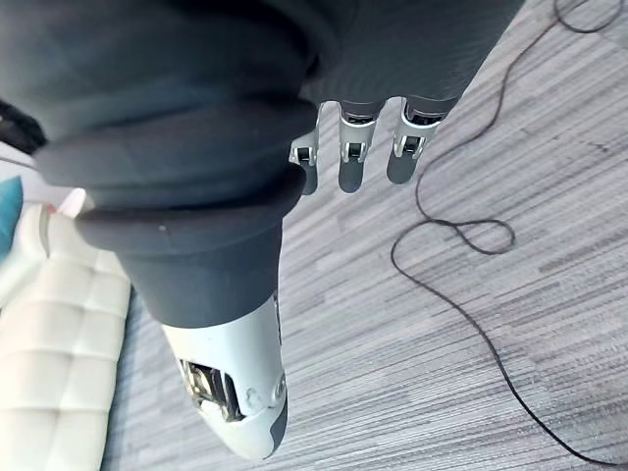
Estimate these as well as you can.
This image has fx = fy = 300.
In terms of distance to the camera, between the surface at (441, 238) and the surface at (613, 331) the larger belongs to the surface at (441, 238).
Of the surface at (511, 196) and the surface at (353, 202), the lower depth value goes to the surface at (511, 196).
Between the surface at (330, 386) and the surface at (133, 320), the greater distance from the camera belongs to the surface at (133, 320).
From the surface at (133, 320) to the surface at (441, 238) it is 50.4 inches.
